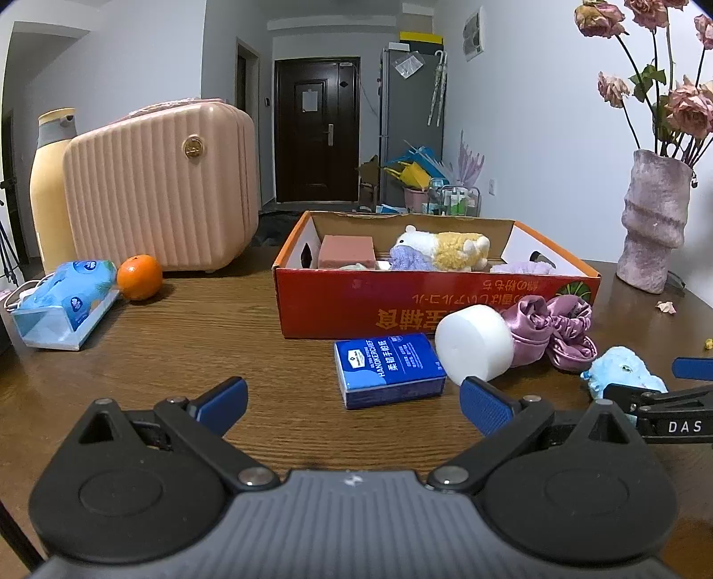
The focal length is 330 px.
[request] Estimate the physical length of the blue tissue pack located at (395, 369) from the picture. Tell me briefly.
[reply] Roughly 2.9 inches at its longest.
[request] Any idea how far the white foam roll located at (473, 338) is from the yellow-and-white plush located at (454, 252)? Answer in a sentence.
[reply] The distance is about 8.1 inches.
